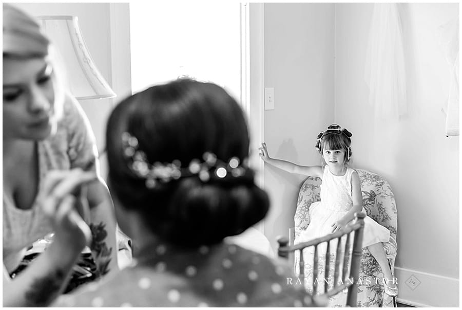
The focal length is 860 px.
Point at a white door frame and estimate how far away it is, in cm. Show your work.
Pixel: (253, 81)
Edge pixels: (251, 4), (262, 232)
Apparent size = sqrt((262 - 251)**2 + (232 - 4)**2) = 228 px
Real size ~ 111.2 cm
Distance from the camera = focal length * real size / apparent size = 860 * 111.2 / 228 = 419.4 cm
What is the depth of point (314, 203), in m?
4.49
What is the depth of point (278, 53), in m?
4.36
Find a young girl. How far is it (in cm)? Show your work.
Pixel: (338, 196)
Edge pixels: (318, 136), (393, 295)
Apparent size = sqrt((393 - 318)**2 + (295 - 136)**2) = 176 px
Real size ~ 89.6 cm
Distance from the camera = focal length * real size / apparent size = 860 * 89.6 / 176 = 437.8 cm
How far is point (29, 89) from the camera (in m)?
2.21
